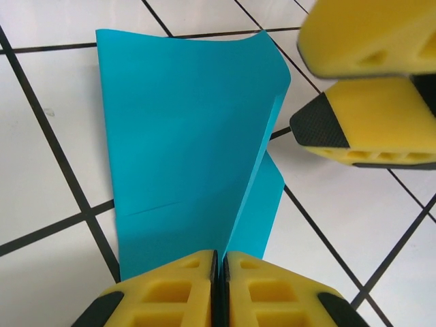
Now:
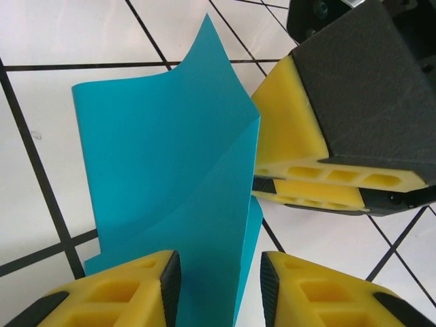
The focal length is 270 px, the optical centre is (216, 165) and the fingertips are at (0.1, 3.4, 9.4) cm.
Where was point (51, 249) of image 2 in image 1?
[72, 219]
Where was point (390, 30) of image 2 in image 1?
out of view
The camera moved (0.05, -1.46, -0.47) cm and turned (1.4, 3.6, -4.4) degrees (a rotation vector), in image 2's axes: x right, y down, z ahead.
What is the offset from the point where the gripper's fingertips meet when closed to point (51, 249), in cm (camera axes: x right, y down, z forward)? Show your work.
In image 1: (72, 219)
Lens distortion: small
Without the rotation = (72, 219) rotated by (-1.4, -3.6, 4.4) degrees = (44, 216)
Parallax in y = 216 - 249 = -33 px
Pixels from centre = 216 - 165 = 51 px
Depth = (focal length × move down - pixels from centre × move ahead) / parallax = (270 × (-1.46) - 51 × (-0.47)) / (-33) = (-394.2 - (-23.97)) / (-33) = -370.23 / (-33) = 11.2 cm
Right of the camera = (x - centre x) × depth / focal length = (51 - 216) × 11.2 / 270 = -6.8 cm
Down from the camera = (y - centre y) × depth / focal length = (249 - 165) × 11.2 / 270 = 3.5 cm
Offset = (right, down, depth) - fingertips = (-6.8, 3.5, 11.2) - (0.1, 3.4, 9.4) = (-6.9, 0.1, 1.8) cm
If I closed now, would that point be between the fingertips? no
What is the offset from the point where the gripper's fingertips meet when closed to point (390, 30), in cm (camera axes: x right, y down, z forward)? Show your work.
In image 1: out of view, so can't triangulate
Depth ≈ 7.7 cm
Right of the camera = (x - centre x) × depth / focal length = (390 - 216) × 7.7 / 270 = 5.0 cm
Down from the camera = (y - centre y) × depth / focal length = (30 - 165) × 7.7 / 270 = -3.9 cm
Offset = (right, down, depth) - fingertips = (5.0, -3.9, 7.7) - (0.1, 3.4, 9.4) = (4.9, -7.3, -1.7) cm
If I closed now, would that point be between the fingertips? no
